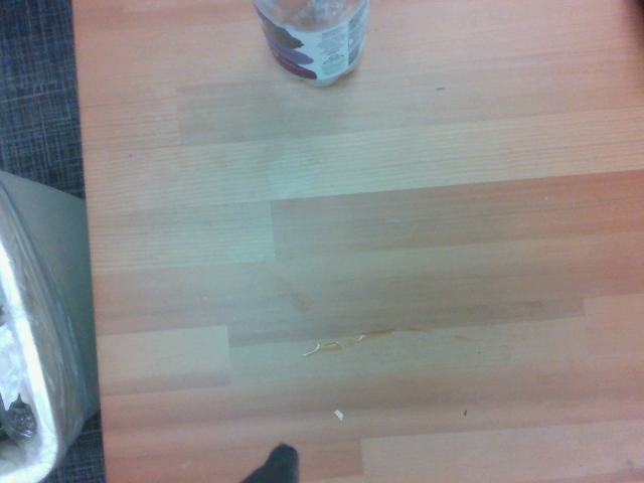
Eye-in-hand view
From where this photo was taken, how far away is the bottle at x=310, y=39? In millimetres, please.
341
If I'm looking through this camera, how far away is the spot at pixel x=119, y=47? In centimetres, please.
44.4
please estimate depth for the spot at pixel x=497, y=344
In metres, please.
0.433
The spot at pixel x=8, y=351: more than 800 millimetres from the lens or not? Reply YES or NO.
NO.
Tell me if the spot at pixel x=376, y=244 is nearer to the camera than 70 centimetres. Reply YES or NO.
YES.
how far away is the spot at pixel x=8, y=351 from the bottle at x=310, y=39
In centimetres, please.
36.1
